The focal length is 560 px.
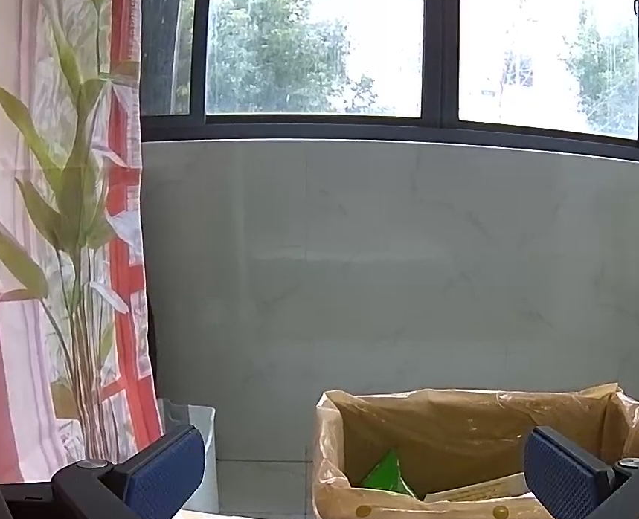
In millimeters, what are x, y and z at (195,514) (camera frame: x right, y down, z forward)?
(-166, 326, 654)

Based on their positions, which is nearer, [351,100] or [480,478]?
[480,478]

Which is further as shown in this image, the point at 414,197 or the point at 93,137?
the point at 414,197

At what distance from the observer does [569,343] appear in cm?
161.2

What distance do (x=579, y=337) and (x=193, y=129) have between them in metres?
1.350

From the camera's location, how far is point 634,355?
1.619 m

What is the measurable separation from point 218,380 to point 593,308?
1180 millimetres

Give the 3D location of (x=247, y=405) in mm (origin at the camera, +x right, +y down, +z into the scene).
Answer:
(-221, 436, 1631)

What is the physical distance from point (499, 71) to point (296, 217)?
0.790 metres

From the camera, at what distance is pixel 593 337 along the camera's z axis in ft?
5.278

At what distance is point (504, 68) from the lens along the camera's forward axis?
5.321 ft

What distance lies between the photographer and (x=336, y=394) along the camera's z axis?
0.513 m

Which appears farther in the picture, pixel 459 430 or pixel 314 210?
pixel 314 210

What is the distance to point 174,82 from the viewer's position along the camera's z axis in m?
1.656

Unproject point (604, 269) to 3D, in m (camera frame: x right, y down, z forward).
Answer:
(0.879, 0.020, 1.569)

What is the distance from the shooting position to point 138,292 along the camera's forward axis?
877 millimetres

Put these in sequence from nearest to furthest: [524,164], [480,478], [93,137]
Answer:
[480,478] < [93,137] < [524,164]

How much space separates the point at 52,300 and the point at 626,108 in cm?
178.2

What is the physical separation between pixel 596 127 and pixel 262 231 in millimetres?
1130

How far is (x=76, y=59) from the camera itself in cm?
64.1

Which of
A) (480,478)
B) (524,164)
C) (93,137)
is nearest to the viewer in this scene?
(480,478)

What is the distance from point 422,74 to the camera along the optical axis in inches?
64.13

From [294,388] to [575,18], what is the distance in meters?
1.498
